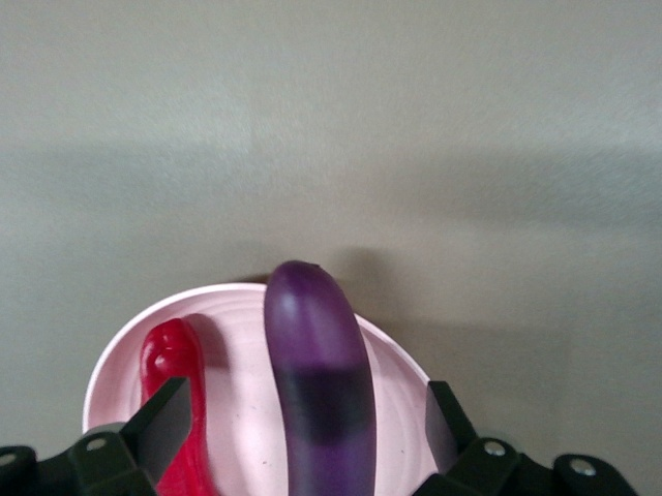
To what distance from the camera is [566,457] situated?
100 millimetres

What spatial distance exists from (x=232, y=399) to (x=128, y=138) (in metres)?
0.147

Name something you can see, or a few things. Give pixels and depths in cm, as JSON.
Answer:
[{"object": "red pepper", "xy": [176, 362], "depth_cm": 18.8}, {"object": "purple eggplant", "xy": [322, 381], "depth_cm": 13.9}, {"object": "pink plate", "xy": [244, 412], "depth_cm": 21.8}]

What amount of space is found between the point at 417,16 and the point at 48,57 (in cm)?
18.2

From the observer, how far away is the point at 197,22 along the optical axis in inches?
7.23

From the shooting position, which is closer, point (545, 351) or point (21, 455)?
point (21, 455)

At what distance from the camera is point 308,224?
0.639 feet

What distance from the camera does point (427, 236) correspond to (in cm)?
18.6

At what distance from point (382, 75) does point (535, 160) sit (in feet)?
0.249

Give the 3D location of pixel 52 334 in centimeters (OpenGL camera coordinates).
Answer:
(-16.8, -4.9, -23.7)

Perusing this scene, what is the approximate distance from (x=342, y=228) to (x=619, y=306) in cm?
13.0

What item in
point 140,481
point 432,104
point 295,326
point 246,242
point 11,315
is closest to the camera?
point 140,481

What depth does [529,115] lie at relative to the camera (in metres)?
0.169

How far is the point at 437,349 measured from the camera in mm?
197

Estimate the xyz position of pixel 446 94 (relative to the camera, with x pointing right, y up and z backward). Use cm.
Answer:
(4.8, 6.8, -17.2)

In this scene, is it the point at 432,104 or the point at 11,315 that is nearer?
the point at 432,104

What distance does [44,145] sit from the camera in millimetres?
210

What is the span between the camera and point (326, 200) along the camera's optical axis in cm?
19.1
